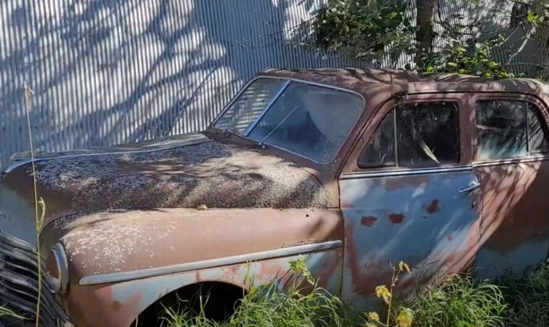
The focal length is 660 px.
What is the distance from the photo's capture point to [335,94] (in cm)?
414

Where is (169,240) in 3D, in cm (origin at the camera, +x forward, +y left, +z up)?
(314, 50, -37)

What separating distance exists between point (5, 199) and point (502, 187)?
3033 mm

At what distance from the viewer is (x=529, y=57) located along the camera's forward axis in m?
8.49

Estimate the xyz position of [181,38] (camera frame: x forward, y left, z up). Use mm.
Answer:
(8039, 1145, 1530)

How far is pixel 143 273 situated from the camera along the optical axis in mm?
3021

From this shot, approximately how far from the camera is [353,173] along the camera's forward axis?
3770mm

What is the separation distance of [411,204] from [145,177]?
1544 mm

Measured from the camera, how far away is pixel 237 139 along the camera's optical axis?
443 cm

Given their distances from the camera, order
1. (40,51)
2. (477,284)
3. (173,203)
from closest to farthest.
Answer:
(173,203) → (477,284) → (40,51)

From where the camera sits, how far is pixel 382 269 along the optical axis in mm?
3785

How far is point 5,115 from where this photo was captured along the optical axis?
6.92 m

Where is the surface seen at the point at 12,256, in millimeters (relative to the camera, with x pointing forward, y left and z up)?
(3400, 1360, -484)

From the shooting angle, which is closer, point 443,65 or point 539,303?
point 539,303

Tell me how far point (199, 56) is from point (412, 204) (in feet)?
16.0

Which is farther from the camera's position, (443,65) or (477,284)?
(443,65)

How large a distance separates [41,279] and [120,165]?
0.85 meters

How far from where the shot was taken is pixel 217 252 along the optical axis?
3240mm

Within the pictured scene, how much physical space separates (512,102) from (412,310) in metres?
1.63

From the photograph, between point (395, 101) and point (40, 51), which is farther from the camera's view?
point (40, 51)

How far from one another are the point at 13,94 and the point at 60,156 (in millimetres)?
3474

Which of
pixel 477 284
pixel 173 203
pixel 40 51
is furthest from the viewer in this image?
pixel 40 51

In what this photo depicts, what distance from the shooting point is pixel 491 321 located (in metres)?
3.92
